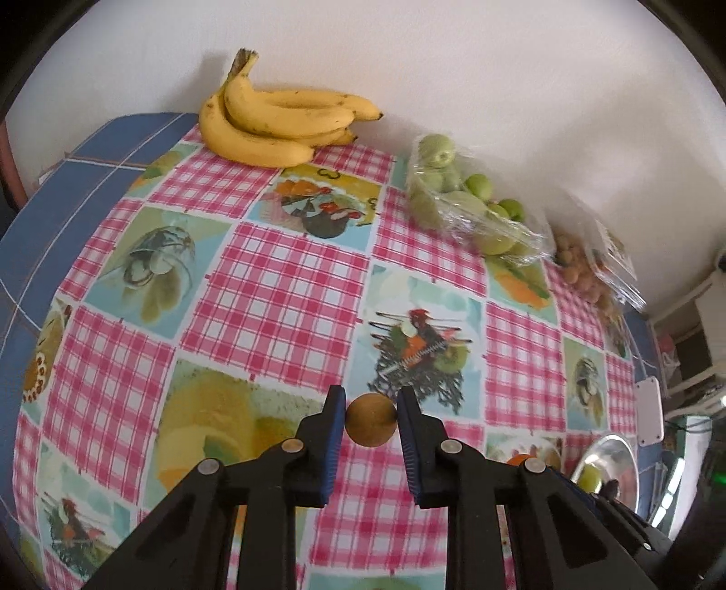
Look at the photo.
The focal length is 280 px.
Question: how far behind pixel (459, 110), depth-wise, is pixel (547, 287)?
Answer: Around 5.0 cm, I think.

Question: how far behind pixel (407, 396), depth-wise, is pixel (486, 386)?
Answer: Around 12.5 cm, I think.

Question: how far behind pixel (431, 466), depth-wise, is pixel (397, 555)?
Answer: Around 8.0 cm, I think.

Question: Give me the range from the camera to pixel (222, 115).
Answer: 23.2 cm from the camera.

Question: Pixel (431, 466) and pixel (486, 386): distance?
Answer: Somewhere around 18.4 cm.

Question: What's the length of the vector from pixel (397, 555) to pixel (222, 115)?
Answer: About 46.7 cm.

